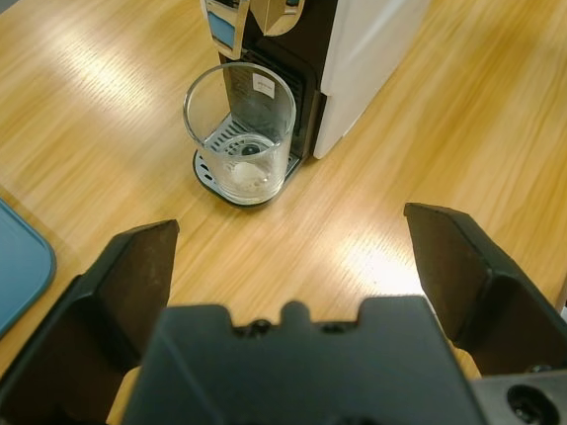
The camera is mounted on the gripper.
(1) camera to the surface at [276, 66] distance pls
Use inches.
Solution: about 8.2 in
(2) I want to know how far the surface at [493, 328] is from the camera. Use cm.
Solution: about 7.3 cm
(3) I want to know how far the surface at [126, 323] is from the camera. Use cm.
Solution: about 7.8 cm
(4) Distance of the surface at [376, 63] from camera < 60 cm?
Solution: yep
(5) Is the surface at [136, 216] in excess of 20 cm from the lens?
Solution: yep
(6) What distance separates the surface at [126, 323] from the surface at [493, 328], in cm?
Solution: about 9.8 cm
